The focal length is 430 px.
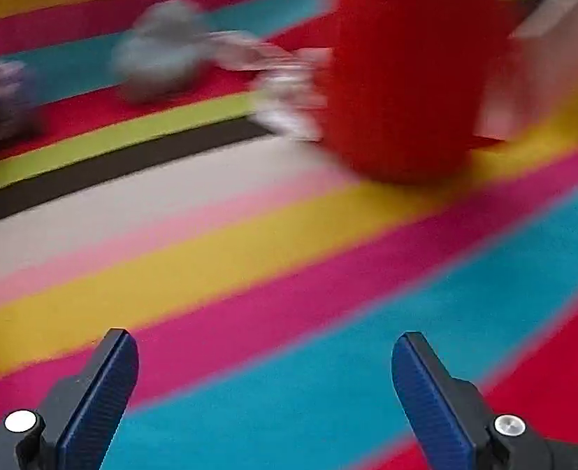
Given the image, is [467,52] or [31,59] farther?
[31,59]

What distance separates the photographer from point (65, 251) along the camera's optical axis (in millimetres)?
213

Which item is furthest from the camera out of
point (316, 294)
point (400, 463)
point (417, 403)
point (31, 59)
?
point (31, 59)

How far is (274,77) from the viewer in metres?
0.336

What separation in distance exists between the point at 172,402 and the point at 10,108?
0.275 meters

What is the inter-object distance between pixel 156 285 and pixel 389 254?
117 millimetres

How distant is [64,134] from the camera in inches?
12.01

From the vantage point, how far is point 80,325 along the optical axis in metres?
0.179

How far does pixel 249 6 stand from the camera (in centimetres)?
40.9

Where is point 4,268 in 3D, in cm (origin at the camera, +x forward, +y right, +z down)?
(20.1, -15.6, 2.0)

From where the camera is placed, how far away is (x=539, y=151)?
0.981 feet

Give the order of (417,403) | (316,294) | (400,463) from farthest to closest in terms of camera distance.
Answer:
1. (316,294)
2. (400,463)
3. (417,403)

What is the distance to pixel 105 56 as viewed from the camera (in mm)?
355

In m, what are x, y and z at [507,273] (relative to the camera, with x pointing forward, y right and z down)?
(0.207, 0.115, 0.021)

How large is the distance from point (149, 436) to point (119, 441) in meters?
0.012

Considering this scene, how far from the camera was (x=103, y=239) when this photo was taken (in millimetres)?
220

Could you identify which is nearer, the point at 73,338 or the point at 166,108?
the point at 73,338

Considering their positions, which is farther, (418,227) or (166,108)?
(166,108)

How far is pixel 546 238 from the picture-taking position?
227 millimetres

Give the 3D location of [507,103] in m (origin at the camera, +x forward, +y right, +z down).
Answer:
(0.239, 0.139, -0.081)

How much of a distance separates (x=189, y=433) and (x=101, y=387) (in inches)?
2.78

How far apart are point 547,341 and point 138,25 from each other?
0.411 metres

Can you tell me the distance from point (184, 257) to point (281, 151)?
109mm
